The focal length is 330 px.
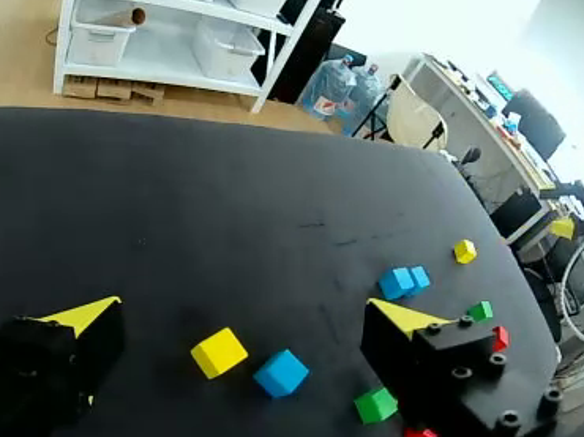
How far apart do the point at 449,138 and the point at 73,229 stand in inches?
128.90

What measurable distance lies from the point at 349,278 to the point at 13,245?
1.203ft

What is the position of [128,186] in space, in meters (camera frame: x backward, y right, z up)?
(-0.316, -0.170, 0.031)

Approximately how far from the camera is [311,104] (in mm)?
2115

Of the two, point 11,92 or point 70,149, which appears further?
point 11,92

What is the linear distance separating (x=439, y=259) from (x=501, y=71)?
3.09 metres

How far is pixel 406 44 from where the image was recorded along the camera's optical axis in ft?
7.79

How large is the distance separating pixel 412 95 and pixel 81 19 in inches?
65.23

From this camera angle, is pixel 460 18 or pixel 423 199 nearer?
pixel 423 199

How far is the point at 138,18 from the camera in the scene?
3.584ft

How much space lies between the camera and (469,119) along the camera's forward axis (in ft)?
9.01

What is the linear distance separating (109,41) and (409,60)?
7.778 feet

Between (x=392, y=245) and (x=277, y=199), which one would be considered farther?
(x=392, y=245)

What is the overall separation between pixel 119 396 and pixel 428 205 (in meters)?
0.61

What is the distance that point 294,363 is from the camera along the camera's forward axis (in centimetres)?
27.2

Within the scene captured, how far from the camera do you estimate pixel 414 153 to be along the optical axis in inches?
30.31

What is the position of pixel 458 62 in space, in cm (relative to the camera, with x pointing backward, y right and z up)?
(-268.7, 168.1, 143.7)

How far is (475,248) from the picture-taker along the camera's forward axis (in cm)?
64.6

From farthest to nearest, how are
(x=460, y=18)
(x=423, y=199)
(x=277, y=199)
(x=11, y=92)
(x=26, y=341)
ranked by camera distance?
(x=460, y=18), (x=11, y=92), (x=423, y=199), (x=277, y=199), (x=26, y=341)

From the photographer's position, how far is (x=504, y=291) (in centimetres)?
61.3

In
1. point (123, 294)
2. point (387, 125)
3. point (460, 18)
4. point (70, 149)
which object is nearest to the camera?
point (123, 294)

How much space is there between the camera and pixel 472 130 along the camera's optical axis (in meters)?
2.74

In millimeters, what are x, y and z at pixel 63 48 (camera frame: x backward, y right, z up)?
(-1039, -965, 722)
